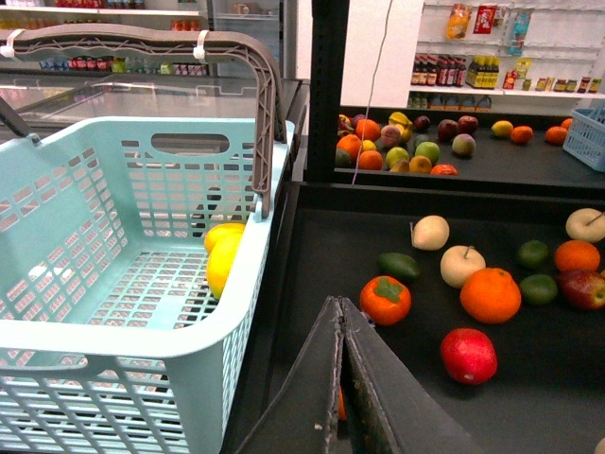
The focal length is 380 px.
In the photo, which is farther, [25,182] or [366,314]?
[366,314]

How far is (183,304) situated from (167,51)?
29.1 cm

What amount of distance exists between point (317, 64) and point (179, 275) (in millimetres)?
575

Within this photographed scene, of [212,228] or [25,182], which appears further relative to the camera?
[212,228]

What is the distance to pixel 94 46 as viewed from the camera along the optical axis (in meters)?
0.268

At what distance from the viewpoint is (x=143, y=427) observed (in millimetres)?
265

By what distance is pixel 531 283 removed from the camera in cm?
70.3

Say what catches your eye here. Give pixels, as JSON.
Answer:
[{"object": "teal basket", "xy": [124, 331]}]

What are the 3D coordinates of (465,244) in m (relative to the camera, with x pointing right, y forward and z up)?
(0.377, 0.866, -0.031)

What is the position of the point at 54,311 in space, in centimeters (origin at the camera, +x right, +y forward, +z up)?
(-26.5, 39.9, -8.6)

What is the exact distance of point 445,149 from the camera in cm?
142.2

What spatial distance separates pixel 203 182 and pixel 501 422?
52.1cm

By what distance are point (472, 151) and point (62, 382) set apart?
1424 mm

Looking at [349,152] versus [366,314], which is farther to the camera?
[349,152]

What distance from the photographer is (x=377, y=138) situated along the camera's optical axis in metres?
1.412

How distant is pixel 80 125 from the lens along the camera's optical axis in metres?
0.465

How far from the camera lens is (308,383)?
0.224 ft

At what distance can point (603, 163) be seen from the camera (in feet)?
4.194
